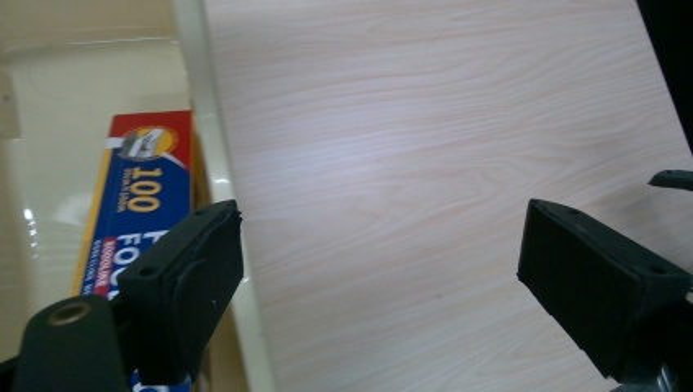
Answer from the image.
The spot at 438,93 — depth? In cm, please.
About 36.6 centimeters.
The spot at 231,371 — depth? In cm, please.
About 27.9 centimeters.
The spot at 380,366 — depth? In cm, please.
About 30.9 centimeters.
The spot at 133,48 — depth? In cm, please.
About 29.6 centimeters.
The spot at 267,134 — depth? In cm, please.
About 31.5 centimeters.
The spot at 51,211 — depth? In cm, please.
About 26.3 centimeters.
